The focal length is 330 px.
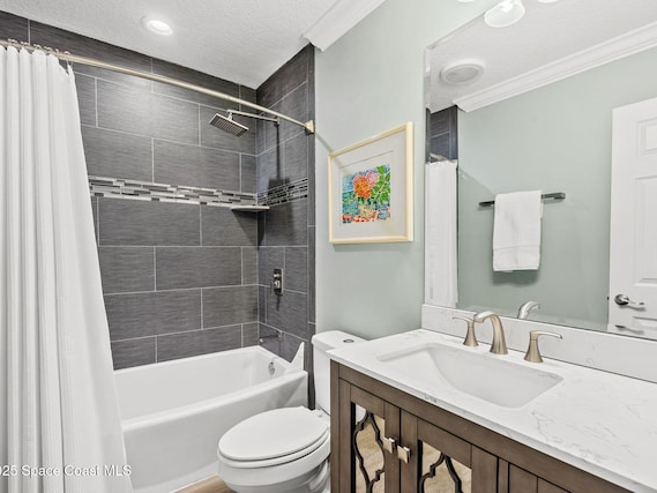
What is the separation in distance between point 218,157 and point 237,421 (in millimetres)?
1807

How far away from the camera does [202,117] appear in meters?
2.43

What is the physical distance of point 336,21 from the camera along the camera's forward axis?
1752mm

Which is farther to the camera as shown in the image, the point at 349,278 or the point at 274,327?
the point at 274,327

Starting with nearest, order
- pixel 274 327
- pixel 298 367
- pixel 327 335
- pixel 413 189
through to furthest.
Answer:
pixel 413 189
pixel 327 335
pixel 298 367
pixel 274 327

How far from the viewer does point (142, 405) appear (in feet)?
7.08

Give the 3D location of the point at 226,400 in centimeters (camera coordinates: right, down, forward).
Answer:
(-50, 77, 166)

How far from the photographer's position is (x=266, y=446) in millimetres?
1315

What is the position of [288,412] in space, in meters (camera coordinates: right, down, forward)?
(-0.19, 0.79, 1.57)

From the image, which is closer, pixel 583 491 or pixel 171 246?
pixel 583 491

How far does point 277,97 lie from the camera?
7.89 feet

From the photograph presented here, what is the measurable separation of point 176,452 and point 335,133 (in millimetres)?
1795

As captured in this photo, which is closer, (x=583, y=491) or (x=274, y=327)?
(x=583, y=491)

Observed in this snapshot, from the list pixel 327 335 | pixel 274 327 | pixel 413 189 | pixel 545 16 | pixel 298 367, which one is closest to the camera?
pixel 545 16

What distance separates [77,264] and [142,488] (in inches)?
40.8

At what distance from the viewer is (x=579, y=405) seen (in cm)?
67

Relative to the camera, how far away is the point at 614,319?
87cm

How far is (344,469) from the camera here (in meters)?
1.00

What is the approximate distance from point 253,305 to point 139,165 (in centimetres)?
127

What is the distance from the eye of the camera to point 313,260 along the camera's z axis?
2054mm

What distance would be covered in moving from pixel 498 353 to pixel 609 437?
45cm

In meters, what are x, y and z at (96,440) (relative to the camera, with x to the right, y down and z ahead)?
(-0.80, 0.67, 1.17)

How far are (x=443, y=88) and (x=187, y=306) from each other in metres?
2.12
